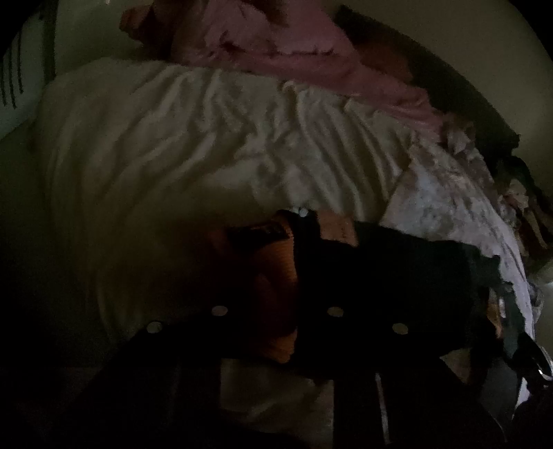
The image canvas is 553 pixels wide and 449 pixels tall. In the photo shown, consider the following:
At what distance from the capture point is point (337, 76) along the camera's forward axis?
1.735 feet

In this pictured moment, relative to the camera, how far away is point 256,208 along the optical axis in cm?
17.5

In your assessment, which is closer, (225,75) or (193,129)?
(193,129)

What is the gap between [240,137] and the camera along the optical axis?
235 millimetres

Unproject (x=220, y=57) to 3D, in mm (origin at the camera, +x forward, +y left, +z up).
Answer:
(383, 132, 386)

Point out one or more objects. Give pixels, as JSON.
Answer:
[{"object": "orange panel", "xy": [276, 255]}]

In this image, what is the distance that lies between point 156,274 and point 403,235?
228 mm

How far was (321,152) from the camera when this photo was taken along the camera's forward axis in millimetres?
271

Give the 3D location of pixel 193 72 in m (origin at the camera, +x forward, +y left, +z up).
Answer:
(0.351, 0.178, 0.318)

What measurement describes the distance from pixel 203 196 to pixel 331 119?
312mm

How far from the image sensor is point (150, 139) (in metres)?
0.190

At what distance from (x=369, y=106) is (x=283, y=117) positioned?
460 millimetres

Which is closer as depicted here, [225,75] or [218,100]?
[218,100]

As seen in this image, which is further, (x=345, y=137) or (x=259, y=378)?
(x=345, y=137)

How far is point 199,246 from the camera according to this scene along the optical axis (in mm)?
140

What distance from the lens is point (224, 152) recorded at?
210 mm

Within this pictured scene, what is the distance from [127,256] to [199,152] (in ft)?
0.416

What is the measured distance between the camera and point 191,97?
272 mm
